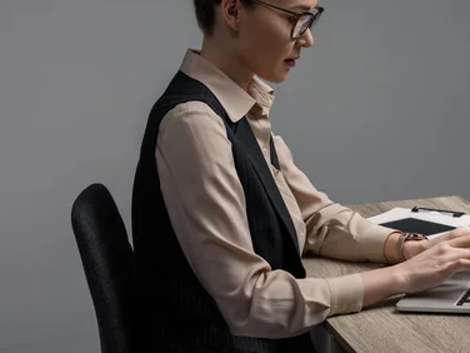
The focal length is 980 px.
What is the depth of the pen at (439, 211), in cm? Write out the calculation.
Edges: (411, 208), (465, 215)
Real span across the line of sight ≈ 13.1 cm
Span in the image = √((465 − 411)² + (215 − 208)²) = 54 px
Distance = focal length × real span / span in the image = 980 × 13.1 / 54 = 237.7 cm
